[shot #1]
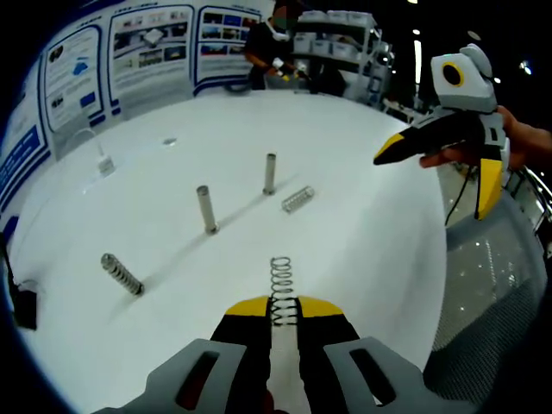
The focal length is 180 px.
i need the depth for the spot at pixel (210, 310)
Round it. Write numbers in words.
thirteen centimetres

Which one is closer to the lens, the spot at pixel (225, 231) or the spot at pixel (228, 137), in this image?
the spot at pixel (225, 231)

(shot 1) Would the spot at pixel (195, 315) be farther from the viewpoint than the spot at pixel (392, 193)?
no

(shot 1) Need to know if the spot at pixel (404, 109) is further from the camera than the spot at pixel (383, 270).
yes

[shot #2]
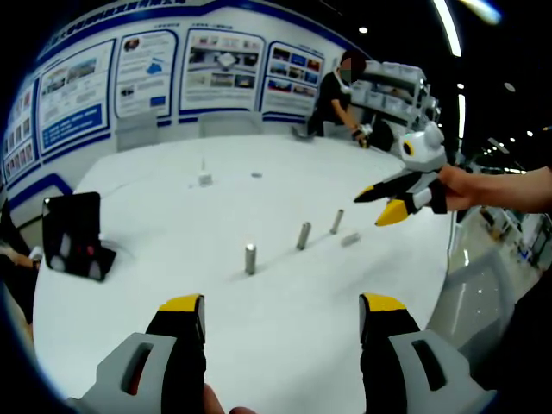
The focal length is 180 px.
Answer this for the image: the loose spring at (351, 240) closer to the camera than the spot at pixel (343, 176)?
yes

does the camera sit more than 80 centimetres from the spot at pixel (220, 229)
no

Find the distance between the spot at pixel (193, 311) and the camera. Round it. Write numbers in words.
eight centimetres

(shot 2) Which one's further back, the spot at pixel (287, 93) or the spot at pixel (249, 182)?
the spot at pixel (287, 93)

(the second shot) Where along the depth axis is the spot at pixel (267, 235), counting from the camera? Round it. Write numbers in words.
thirty-five centimetres

